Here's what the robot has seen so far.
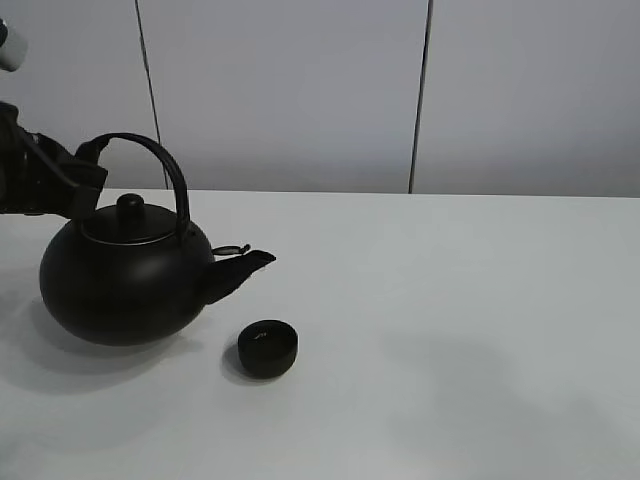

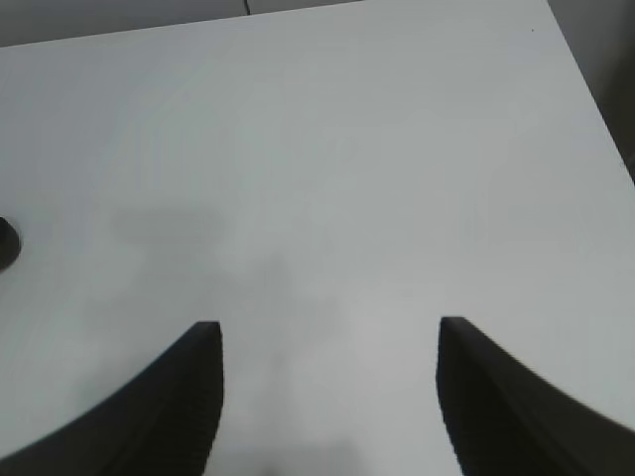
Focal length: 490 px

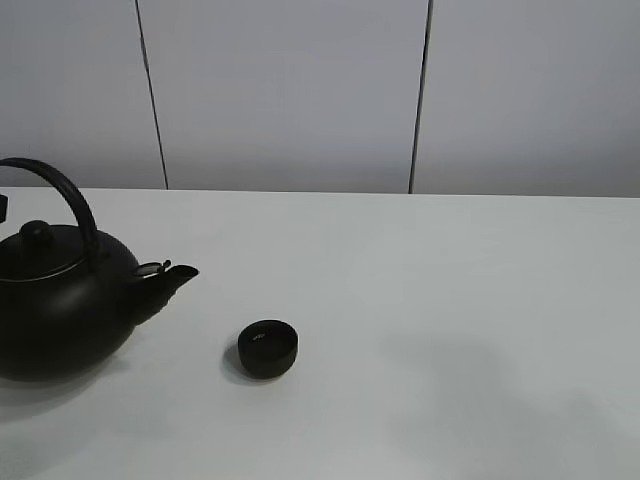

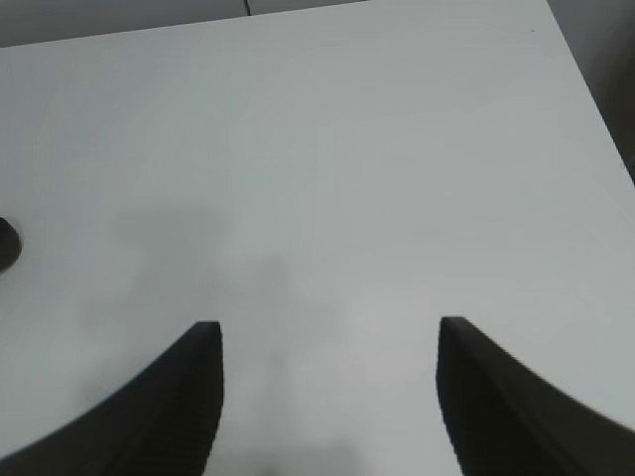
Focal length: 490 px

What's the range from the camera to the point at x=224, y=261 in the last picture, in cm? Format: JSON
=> {"estimate_cm": 39.9}
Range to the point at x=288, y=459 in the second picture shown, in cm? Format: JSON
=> {"estimate_cm": 31.2}
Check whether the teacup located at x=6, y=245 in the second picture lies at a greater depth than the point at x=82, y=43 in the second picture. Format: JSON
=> {"estimate": false}
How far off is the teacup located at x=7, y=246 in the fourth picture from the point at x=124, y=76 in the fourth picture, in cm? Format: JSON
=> {"estimate_cm": 22.6}
